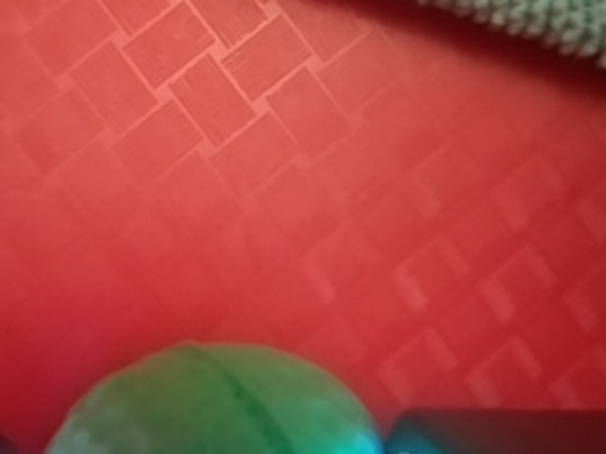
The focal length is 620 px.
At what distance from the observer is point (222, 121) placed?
11.0 centimetres

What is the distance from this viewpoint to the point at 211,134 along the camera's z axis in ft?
0.361

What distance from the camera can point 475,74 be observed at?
12.1 centimetres

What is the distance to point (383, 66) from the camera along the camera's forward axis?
0.117m

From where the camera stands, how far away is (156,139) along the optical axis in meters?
0.108

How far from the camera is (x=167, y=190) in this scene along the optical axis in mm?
108
